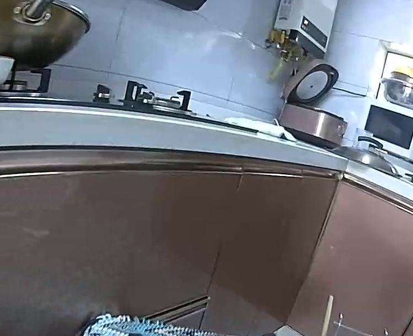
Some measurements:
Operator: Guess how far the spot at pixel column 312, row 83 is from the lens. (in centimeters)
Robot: Roughly 162.6 centimeters.
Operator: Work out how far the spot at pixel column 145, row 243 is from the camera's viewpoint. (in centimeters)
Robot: Depth: 55.8 centimeters.
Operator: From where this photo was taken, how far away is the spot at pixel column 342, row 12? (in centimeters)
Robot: I'd estimate 168.1 centimeters.
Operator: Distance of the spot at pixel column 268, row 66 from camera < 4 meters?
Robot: Yes.
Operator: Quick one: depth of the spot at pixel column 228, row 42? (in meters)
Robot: Estimated at 1.360 meters.
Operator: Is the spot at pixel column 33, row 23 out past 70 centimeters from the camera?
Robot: No.
